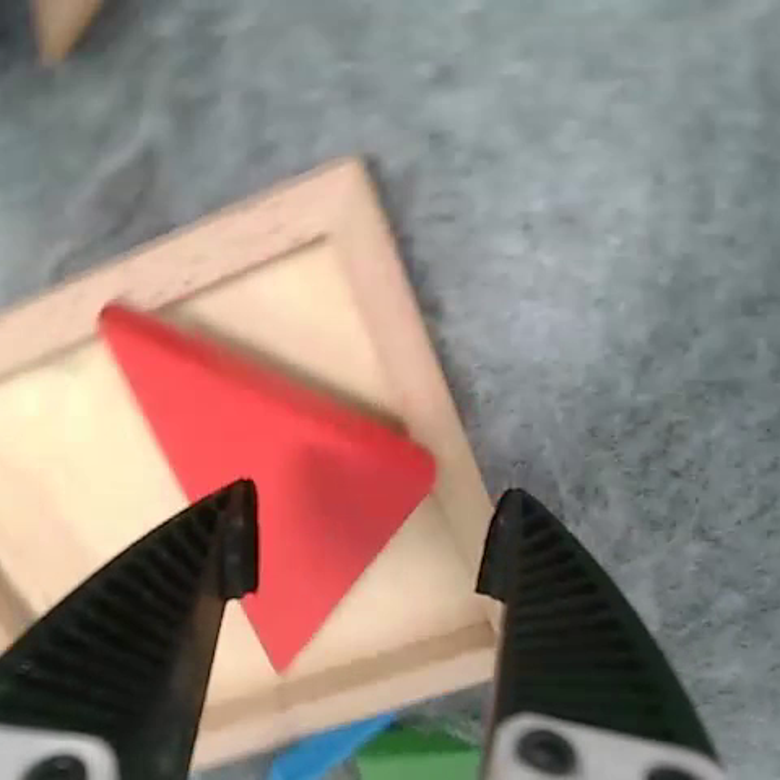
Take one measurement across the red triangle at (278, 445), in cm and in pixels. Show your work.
Physical size ≈ 4.0 cm
Opposite edges: (185, 493), (352, 407)
Size in pixels = sqrt((352 - 185)^2 + (493 - 407)^2) = 188 px
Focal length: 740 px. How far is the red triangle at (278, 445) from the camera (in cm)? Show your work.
Distance from the camera = focal length * physical size / size in pixels = 740 * 4.0 / 188 = 15.7 cm
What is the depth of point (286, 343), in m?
0.15
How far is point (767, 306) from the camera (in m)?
0.15
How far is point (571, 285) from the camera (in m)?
0.15
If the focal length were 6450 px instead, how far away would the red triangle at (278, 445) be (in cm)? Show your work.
Distance from the camera = focal length * physical size / size in pixels = 6450 * 4.0 / 188 = 137.2 cm
